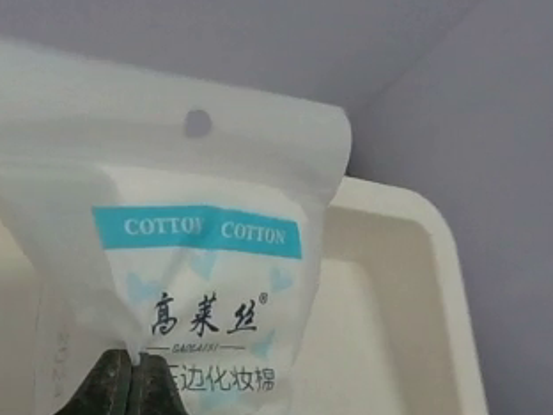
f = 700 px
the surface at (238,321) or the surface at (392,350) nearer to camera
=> The surface at (238,321)
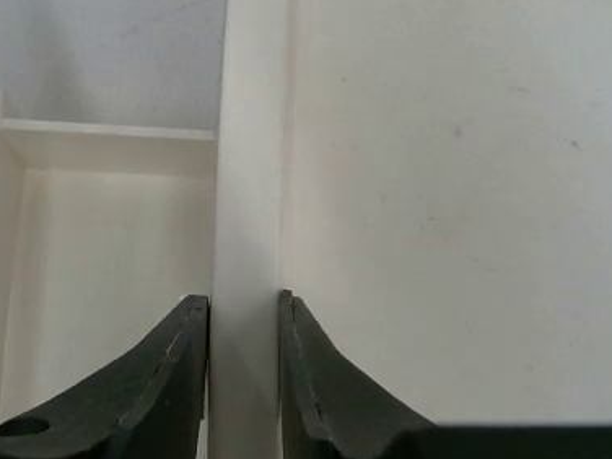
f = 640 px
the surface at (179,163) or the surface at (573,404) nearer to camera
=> The surface at (573,404)
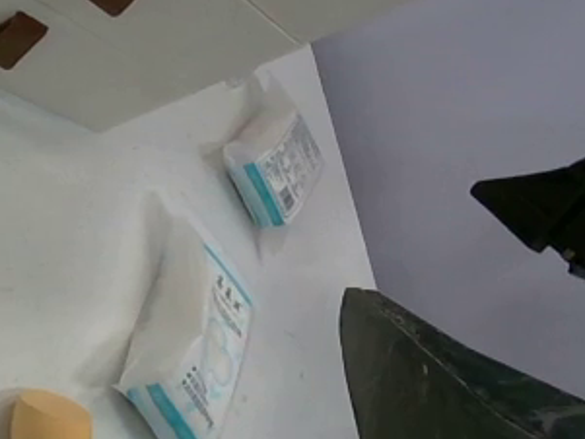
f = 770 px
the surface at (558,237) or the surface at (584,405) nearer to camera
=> The surface at (584,405)
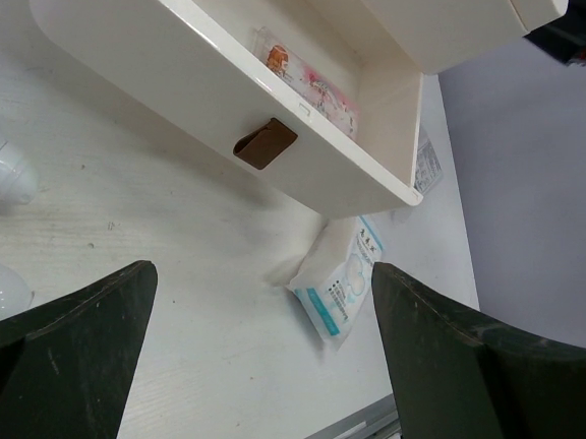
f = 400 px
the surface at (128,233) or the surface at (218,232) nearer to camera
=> The surface at (128,233)
